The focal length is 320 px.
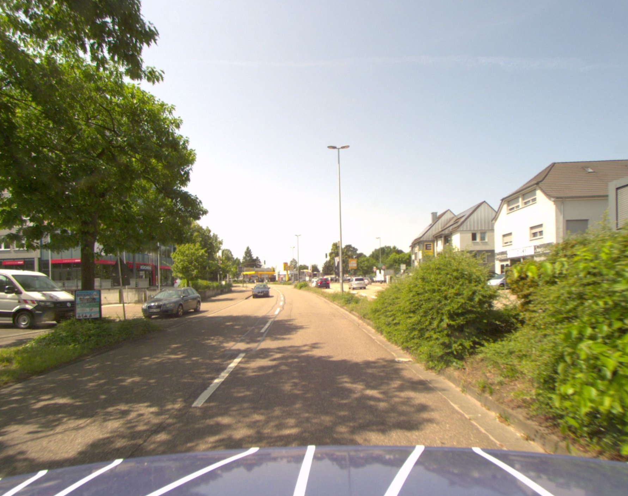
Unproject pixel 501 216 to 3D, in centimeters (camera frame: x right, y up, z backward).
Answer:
(2107, 332, -3701)

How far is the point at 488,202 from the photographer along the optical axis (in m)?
48.5

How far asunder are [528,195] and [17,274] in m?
39.0

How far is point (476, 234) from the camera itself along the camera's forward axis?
2120 inches

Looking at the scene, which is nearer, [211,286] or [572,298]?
[572,298]

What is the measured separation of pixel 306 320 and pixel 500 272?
104 ft

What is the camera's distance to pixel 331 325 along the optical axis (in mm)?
11507

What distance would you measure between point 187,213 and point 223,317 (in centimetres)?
562

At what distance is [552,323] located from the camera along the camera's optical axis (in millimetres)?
2829

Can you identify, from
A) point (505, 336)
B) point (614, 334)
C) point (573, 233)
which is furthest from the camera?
point (573, 233)

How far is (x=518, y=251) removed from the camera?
3343 centimetres

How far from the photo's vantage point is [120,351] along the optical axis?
8289mm

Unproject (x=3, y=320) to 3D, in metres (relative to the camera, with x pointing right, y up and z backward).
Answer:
(-11.84, -2.78, -11.88)

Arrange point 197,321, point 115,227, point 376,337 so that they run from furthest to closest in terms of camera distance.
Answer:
1. point 197,321
2. point 115,227
3. point 376,337

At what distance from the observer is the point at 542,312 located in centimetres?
310

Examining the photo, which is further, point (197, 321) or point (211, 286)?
point (211, 286)

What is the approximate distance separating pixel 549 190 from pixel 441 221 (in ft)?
96.8

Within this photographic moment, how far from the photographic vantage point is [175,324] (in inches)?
526

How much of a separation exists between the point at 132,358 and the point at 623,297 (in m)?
8.82

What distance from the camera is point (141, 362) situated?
7.08m

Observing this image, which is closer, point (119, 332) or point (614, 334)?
point (614, 334)

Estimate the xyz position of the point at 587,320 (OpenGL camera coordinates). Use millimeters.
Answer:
(2135, -569, -2478)

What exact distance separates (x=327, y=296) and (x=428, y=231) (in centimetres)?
3863
